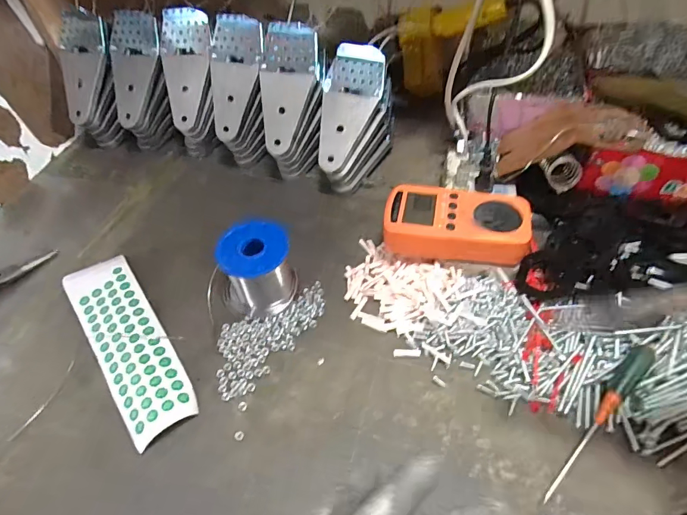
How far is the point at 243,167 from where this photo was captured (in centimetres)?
55.5

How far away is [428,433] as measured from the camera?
1.078 feet

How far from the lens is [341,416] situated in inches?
13.31

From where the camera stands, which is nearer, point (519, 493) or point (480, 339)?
point (519, 493)

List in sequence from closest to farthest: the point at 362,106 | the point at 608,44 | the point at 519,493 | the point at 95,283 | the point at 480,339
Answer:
the point at 519,493 → the point at 480,339 → the point at 95,283 → the point at 362,106 → the point at 608,44

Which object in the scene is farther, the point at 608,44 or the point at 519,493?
the point at 608,44

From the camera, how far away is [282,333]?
0.392 m

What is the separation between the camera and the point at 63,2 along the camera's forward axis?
0.539 meters

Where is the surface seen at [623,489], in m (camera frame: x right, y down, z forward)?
(0.196, 0.162, 0.296)

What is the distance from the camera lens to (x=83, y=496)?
1.043 ft

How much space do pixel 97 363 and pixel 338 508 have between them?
27.9 centimetres

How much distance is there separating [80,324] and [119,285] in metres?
0.048

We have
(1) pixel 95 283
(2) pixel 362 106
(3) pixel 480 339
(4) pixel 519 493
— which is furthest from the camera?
(2) pixel 362 106

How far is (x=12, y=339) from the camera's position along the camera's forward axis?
40.4 centimetres

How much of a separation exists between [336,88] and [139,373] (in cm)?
36.3

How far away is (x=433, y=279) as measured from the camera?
39.5cm

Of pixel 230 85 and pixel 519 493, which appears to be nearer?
pixel 519 493

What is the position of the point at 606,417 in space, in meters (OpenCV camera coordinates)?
(0.194, 0.118, 0.312)

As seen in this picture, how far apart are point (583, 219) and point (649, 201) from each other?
68 mm

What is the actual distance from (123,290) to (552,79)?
0.557m

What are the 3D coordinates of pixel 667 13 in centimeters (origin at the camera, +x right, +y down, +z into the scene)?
(41.5, -31.3, 54.3)

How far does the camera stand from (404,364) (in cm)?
36.3

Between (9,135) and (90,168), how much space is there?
3.73 inches
